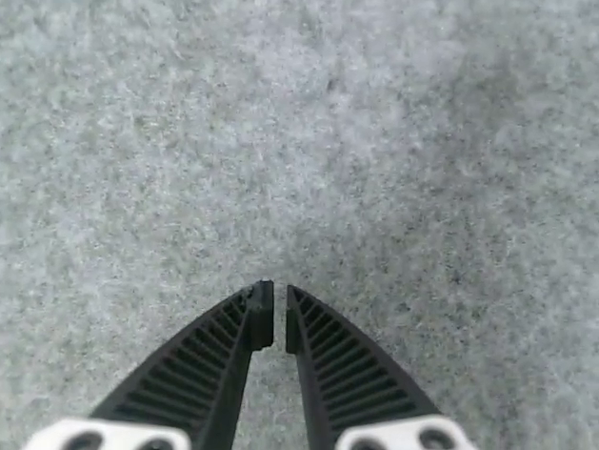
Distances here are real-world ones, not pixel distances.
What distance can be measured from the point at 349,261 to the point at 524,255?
5.9 centimetres

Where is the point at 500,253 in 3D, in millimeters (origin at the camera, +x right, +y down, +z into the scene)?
(68, 10, 145)

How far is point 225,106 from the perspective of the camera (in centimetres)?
15.6

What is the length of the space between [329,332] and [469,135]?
3.52 inches

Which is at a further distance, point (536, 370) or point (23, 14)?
point (23, 14)

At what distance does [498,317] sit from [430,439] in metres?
0.078

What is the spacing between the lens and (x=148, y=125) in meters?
0.155

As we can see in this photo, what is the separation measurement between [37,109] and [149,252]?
0.223 feet

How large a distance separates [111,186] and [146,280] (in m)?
0.036

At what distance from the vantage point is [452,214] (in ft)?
0.483

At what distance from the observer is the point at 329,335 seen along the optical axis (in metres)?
0.110

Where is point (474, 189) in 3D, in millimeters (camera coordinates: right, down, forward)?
(61, -12, 148)

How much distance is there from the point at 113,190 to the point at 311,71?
82 mm

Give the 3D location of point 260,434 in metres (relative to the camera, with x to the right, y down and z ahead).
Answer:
(-0.012, 0.066, 0.136)

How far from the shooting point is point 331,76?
15.7 cm

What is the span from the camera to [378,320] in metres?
0.142

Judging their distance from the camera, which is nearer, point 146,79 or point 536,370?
point 536,370

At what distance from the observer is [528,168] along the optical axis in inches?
5.88

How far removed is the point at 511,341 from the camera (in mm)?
140

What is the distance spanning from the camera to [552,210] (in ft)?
0.481
